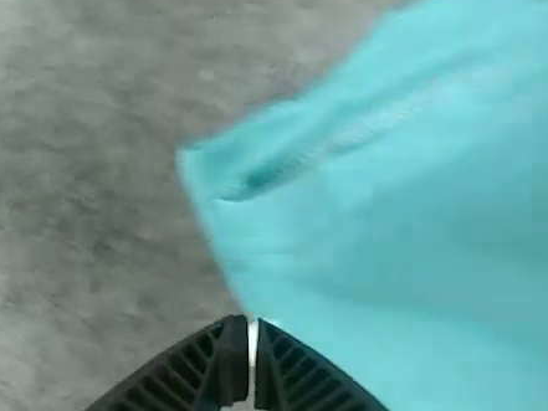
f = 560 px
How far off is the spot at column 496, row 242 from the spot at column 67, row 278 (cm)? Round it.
Around 15cm.
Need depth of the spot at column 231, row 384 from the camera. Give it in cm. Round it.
Around 12cm.
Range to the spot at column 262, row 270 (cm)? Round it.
Around 20cm.
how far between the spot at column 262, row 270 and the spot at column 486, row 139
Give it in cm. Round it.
Around 9cm.
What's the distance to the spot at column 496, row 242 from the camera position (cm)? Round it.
Around 19cm.
